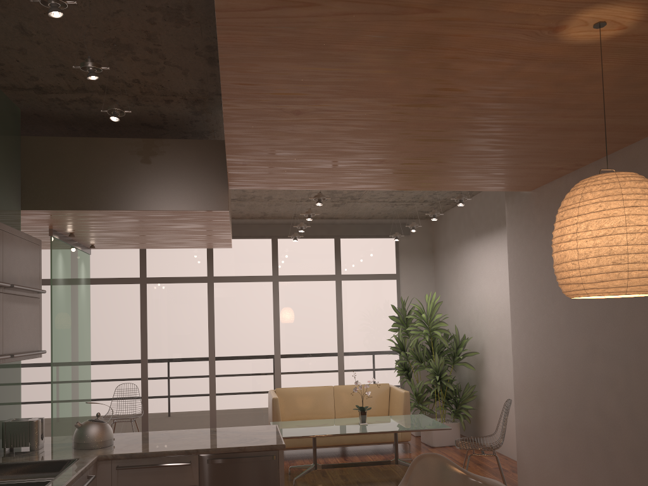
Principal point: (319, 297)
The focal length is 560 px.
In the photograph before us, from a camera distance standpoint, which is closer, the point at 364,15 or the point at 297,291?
the point at 364,15

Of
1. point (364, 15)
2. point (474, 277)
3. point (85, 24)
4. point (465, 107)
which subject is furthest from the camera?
point (474, 277)

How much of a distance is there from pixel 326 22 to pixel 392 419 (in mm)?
5124

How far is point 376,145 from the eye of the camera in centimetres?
347

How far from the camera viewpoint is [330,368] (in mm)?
8965

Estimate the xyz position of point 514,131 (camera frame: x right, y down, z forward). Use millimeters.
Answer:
(1147, -976, 3297)

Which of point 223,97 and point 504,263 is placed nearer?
point 223,97

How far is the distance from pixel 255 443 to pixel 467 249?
5158 mm

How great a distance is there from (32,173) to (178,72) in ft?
4.83

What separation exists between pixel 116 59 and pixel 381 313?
248 inches

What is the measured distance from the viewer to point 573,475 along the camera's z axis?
4.31m

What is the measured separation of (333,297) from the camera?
903cm

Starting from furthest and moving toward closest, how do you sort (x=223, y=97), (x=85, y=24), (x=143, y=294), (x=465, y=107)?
(x=143, y=294) > (x=85, y=24) > (x=465, y=107) > (x=223, y=97)

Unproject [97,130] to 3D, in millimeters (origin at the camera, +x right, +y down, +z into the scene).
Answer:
(-1892, -1425, 4759)

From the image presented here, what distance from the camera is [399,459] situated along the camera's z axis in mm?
6326

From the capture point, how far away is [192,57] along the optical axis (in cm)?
353

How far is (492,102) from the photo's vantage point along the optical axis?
2.84 metres

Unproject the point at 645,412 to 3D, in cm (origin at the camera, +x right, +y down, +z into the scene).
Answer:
(206, 73, 353)

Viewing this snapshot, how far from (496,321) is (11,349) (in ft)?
18.5

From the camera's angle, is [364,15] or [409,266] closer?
[364,15]

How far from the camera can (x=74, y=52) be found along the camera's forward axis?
135 inches

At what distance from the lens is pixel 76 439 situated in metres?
3.74

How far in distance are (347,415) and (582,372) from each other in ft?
13.1
